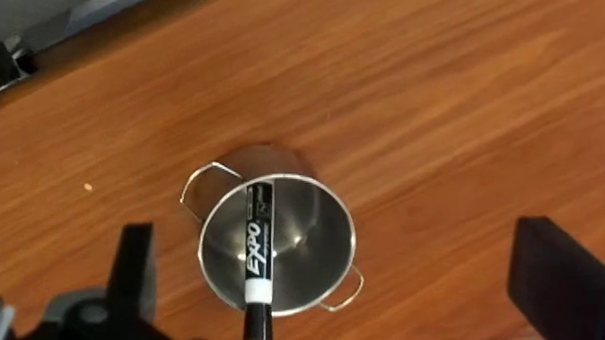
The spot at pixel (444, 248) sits 51.8 centimetres from the camera.
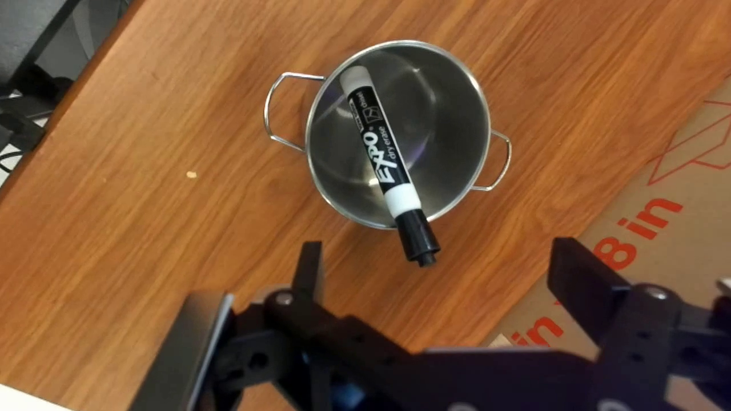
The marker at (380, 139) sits 22.3 centimetres from the camera.
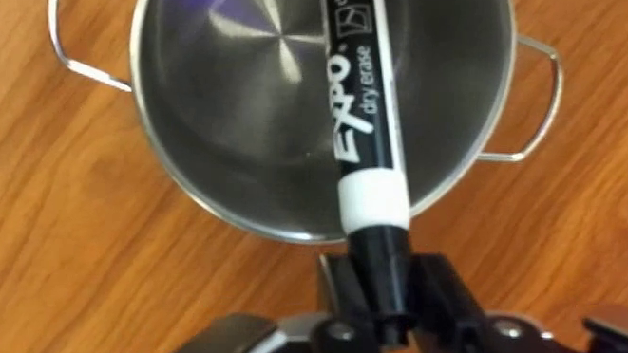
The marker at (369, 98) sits 17.1 centimetres from the camera.
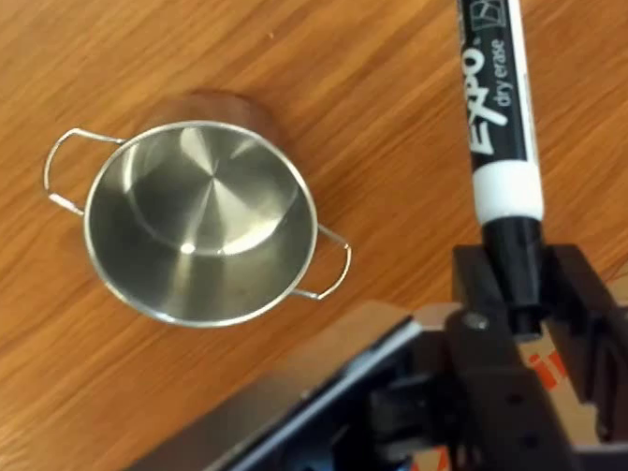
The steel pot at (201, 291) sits 34.1 centimetres from the camera.
